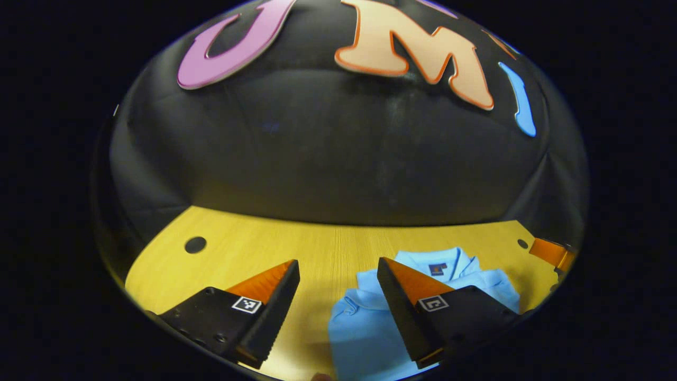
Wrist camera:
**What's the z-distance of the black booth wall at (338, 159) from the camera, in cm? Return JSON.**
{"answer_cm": 25.2}

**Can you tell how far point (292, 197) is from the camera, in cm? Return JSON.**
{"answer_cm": 28.4}

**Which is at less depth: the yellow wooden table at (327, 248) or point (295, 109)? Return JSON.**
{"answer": "point (295, 109)"}

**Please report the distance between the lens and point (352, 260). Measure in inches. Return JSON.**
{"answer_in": 9.3}

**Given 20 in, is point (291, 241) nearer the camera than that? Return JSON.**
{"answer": true}

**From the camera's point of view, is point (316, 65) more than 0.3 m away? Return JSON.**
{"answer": false}

